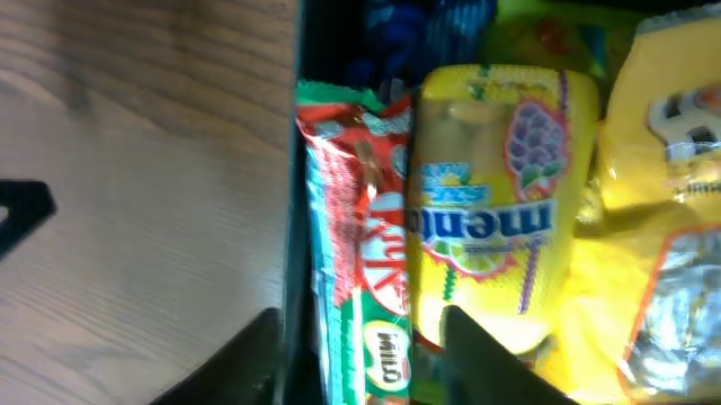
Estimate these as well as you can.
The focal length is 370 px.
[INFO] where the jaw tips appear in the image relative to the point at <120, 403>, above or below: above
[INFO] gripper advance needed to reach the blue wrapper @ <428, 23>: 8 centimeters
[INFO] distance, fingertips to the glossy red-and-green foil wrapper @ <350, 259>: 2 centimeters
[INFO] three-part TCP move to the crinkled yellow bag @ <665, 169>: 9 centimeters to the right, 3 centimeters up and 3 centimeters forward
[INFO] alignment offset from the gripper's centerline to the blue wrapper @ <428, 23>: 3 centimeters to the right and 8 centimeters up
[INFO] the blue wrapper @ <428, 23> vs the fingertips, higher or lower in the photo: higher
